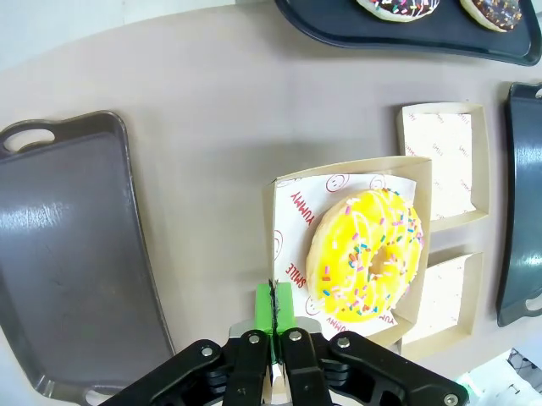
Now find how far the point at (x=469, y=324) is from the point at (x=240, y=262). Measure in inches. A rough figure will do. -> 14 in
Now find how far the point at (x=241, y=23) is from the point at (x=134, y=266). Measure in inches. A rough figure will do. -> 12 in
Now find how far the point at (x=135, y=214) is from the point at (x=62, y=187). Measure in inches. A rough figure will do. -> 4 in
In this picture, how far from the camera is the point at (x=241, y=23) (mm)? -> 293 mm
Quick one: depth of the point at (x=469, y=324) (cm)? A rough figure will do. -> 38 cm
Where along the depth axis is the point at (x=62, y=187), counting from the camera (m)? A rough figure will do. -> 0.30 m
